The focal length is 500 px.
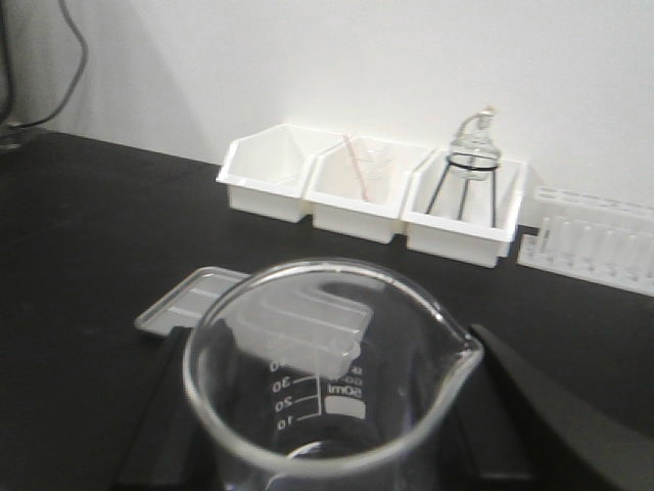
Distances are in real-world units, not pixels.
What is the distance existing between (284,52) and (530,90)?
44.7cm

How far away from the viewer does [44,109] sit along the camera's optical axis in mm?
1250

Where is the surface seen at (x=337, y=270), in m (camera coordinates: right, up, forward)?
(0.003, -0.010, 0.120)

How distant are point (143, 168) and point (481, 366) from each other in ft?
3.427

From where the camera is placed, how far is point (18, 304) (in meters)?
0.567

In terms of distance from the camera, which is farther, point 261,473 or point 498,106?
point 498,106

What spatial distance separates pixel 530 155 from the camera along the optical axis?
856 millimetres

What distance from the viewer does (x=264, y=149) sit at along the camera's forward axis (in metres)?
0.927

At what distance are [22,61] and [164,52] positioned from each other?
40.3 centimetres

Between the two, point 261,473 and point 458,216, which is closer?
point 261,473

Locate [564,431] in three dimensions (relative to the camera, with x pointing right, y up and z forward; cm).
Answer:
(3.5, -2.9, 7.4)

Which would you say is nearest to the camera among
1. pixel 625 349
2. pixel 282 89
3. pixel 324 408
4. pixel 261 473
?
pixel 261 473

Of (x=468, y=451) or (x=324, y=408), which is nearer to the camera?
(x=468, y=451)

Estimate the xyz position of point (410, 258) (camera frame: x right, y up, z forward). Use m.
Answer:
(0.123, -0.044, 0.740)

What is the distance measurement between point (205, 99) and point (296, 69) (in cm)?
22.3

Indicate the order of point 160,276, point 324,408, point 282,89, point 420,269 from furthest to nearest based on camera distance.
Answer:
point 282,89
point 420,269
point 160,276
point 324,408

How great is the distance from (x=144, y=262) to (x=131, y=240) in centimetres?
7.7

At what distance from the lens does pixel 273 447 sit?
124 mm

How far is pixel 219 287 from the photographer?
61.4cm

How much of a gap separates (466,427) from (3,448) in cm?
42.8

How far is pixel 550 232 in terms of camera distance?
2.466 ft

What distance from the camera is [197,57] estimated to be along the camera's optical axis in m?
1.037

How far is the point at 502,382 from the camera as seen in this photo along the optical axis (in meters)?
0.093
